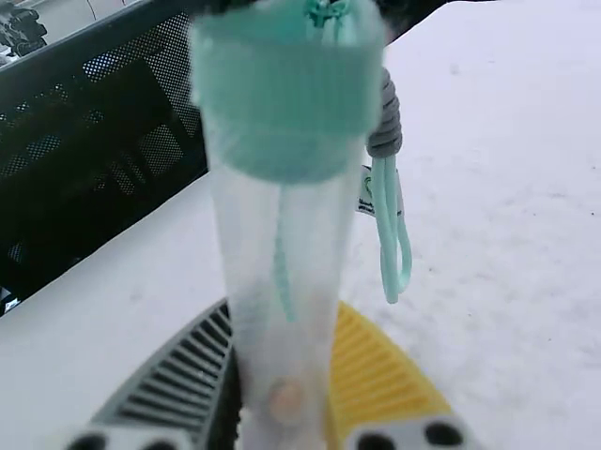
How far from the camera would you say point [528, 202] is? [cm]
About 30.3 centimetres from the camera.
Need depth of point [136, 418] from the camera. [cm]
About 8.1 centimetres.
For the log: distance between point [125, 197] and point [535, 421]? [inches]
~21.5 inches
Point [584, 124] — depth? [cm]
34.2 centimetres, roughly.
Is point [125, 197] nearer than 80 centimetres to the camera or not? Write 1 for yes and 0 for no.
1
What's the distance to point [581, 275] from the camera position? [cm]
I'd say 24.3 centimetres.
